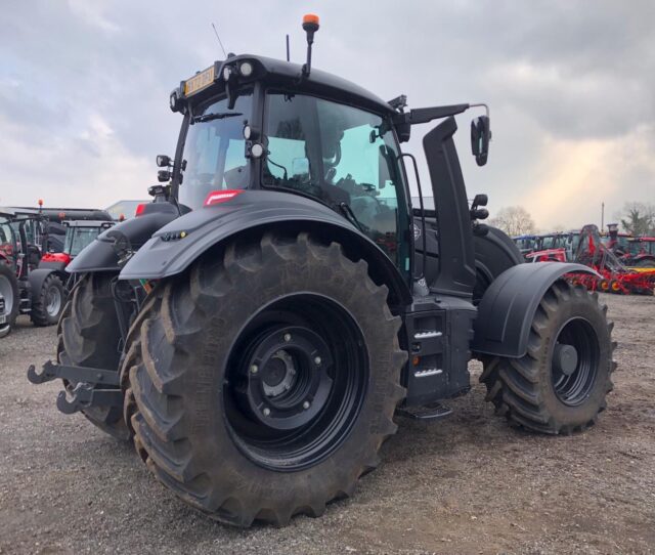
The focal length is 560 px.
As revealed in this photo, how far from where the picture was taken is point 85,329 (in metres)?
3.73

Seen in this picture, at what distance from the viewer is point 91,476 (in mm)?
3531

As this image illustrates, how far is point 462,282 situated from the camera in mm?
4340

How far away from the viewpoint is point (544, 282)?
4.25 m

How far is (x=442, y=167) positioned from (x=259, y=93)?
1604 mm

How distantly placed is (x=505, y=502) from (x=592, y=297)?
7.25 feet

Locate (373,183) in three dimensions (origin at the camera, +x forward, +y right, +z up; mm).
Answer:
(3947, 320, 658)

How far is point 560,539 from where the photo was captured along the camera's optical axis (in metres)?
2.72

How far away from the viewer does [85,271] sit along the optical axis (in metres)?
3.75

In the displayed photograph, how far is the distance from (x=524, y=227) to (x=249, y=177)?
55603 millimetres

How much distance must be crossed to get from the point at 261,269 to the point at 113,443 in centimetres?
225

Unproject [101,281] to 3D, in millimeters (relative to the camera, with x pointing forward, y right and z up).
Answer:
(3861, -1551, -25)

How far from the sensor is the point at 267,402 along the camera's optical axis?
298 cm

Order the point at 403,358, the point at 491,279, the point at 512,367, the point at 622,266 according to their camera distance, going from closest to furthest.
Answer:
the point at 403,358, the point at 512,367, the point at 491,279, the point at 622,266

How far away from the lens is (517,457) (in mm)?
3824

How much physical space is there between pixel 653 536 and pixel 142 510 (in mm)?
2618

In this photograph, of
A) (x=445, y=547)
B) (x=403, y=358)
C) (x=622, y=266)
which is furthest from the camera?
(x=622, y=266)

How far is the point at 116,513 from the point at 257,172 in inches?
80.1

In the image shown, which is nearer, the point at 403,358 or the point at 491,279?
the point at 403,358

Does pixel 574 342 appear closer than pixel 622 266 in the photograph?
Yes

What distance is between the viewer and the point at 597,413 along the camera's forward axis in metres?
4.49

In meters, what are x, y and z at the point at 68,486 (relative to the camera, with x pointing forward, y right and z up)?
(3.39, -1.57, -1.26)

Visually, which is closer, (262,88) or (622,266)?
(262,88)
